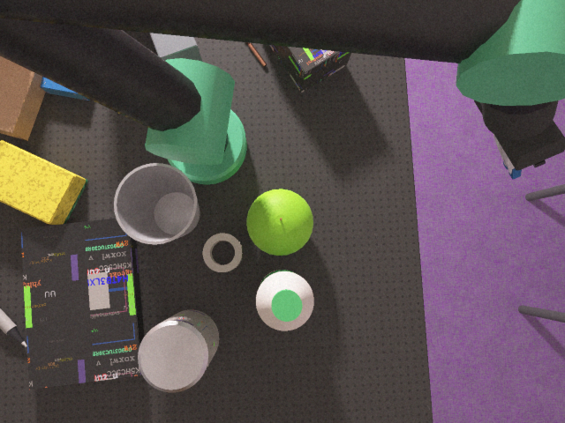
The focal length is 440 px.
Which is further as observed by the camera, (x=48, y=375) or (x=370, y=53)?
(x=48, y=375)

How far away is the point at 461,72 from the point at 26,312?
0.547 meters

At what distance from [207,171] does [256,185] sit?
0.234 ft

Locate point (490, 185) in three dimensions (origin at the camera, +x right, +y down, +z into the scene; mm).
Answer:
(711, -89, 1490)

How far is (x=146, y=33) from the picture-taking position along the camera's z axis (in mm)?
608

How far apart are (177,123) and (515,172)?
36.6 centimetres

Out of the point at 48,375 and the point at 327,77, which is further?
the point at 327,77

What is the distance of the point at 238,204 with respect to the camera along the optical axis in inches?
23.08

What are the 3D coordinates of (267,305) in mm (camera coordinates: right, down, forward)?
(-16, 96, 447)

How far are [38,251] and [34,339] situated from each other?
0.108 metres

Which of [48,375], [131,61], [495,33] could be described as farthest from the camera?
[48,375]

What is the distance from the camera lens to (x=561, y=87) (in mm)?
285

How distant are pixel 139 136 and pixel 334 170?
269mm

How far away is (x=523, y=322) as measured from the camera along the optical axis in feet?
4.730

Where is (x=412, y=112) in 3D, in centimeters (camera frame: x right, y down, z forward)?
(45.1, -34.4, 150.9)

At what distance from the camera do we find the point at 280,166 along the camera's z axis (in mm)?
594

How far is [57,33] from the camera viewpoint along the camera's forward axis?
28.9 centimetres

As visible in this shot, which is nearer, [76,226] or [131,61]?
[131,61]

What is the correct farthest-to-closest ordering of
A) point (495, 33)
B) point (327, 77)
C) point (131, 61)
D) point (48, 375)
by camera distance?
point (327, 77)
point (48, 375)
point (131, 61)
point (495, 33)

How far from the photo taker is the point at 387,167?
598mm

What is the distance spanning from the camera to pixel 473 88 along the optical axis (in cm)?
30.3

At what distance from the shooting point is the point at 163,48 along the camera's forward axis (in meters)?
0.529

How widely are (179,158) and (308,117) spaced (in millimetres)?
206
